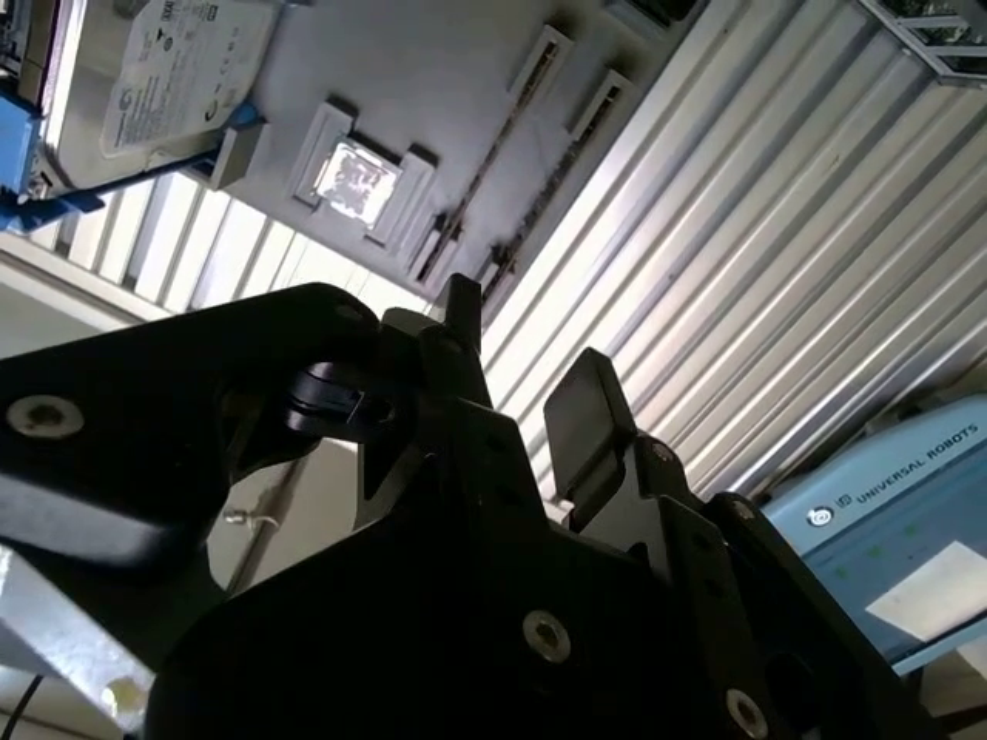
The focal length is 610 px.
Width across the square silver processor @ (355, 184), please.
37 millimeters
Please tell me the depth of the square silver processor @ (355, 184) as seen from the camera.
319 millimeters
